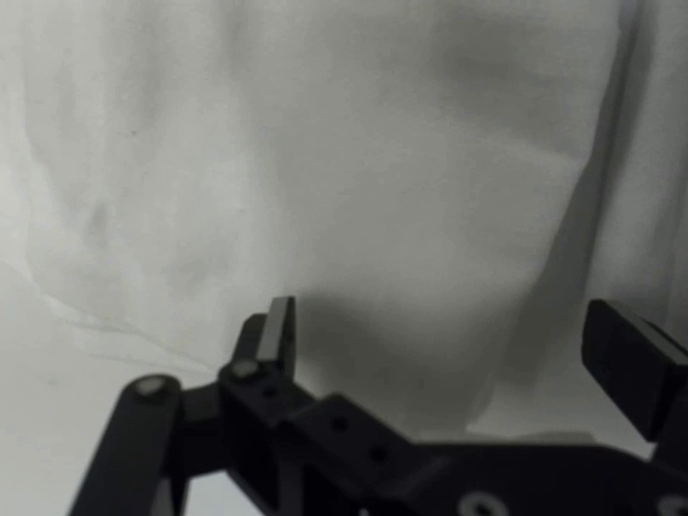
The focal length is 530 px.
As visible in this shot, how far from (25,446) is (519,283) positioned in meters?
0.271

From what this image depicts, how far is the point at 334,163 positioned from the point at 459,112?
33 millimetres

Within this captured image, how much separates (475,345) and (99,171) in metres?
0.117

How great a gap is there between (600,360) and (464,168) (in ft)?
0.239

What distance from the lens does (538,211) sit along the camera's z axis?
0.127m

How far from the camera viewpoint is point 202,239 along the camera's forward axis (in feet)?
0.501

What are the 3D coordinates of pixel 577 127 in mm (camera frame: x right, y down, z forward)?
(52, -29, 118)

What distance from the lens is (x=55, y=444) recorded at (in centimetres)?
27.2

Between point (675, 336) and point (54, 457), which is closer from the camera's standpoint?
point (675, 336)

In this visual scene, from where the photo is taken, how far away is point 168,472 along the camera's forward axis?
93 mm

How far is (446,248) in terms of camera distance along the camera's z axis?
13.5 centimetres

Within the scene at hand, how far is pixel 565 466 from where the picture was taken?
91 millimetres

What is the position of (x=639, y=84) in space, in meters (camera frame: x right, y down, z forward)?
(0.087, -0.051, 0.155)

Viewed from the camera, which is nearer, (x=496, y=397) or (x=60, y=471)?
(x=496, y=397)

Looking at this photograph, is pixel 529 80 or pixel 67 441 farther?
pixel 67 441

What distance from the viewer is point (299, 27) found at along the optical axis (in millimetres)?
125

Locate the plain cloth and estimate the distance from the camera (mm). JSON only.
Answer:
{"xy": [396, 158], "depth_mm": 131}

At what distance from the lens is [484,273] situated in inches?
5.28
